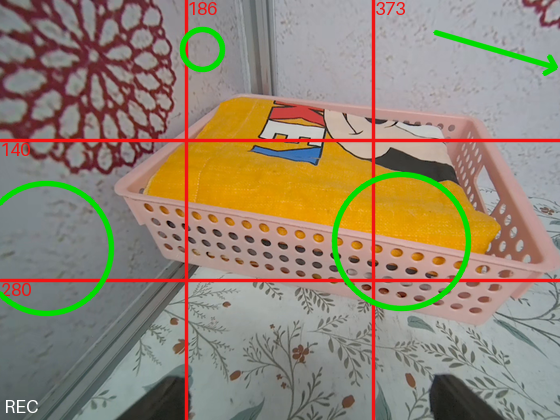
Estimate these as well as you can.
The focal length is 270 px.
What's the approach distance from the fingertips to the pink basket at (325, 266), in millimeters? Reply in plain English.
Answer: Along the gripper's pointing direction, the pink basket at (325, 266) lies ahead of the fingertips by 121 mm.
